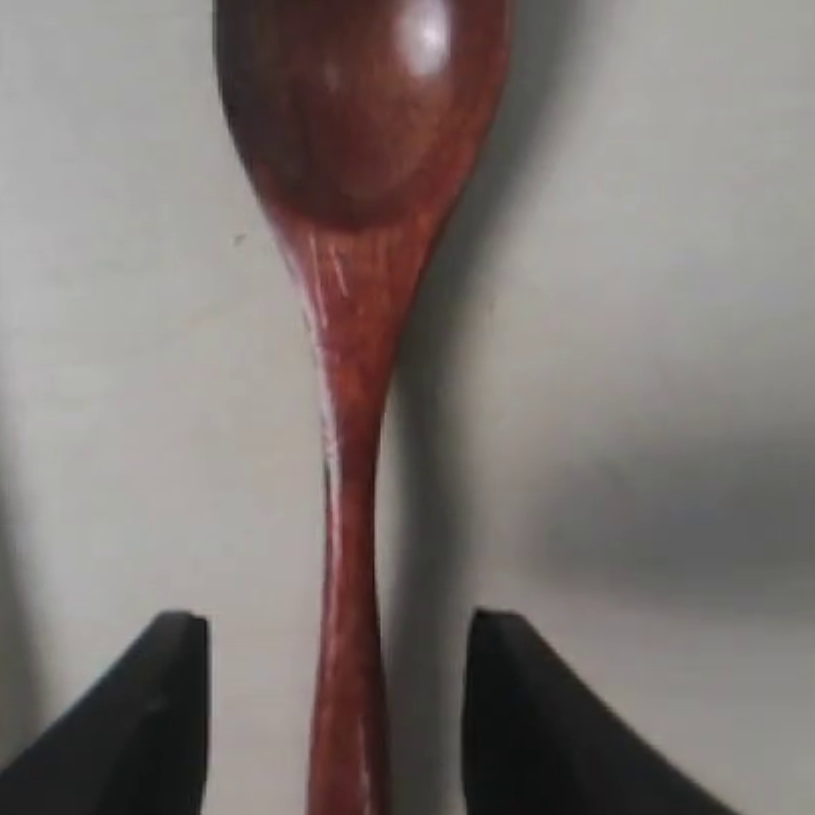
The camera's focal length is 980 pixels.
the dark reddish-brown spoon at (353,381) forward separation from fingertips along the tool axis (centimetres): 3
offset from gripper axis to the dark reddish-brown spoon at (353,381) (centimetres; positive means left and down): [+0, -3]
